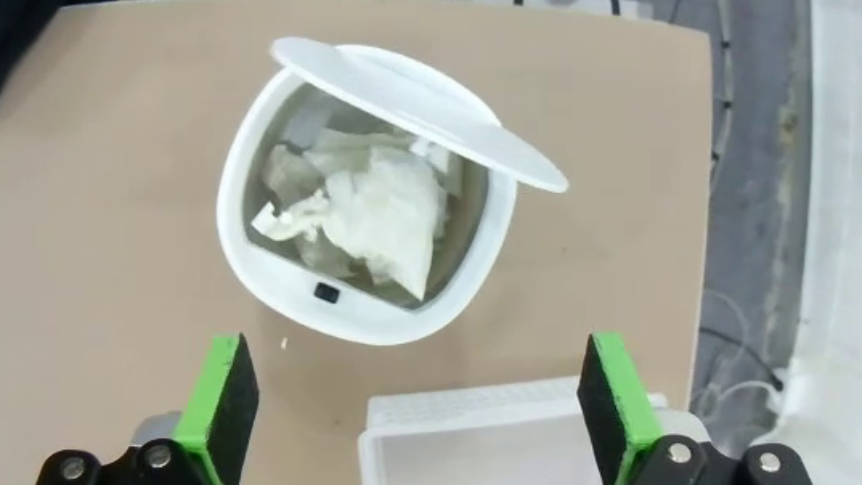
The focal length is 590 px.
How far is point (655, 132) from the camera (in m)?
0.438
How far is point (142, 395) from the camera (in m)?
0.371
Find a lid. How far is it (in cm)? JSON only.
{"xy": [418, 108], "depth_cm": 17.2}
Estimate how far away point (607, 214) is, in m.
0.434
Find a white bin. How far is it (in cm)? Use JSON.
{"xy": [333, 87], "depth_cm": 15.9}
